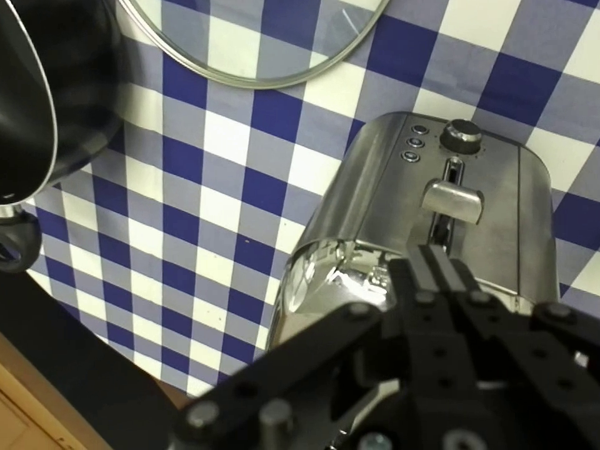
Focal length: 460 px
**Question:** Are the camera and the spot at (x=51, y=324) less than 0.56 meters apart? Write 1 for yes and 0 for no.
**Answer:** 0

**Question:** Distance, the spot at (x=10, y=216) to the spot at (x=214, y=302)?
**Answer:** Straight line: 22.5 centimeters.

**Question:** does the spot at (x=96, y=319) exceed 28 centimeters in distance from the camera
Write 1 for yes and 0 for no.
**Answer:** 1

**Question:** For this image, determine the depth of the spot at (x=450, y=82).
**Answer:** Around 33.0 centimeters.

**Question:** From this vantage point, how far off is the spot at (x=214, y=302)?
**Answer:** Its depth is about 56.7 centimeters.

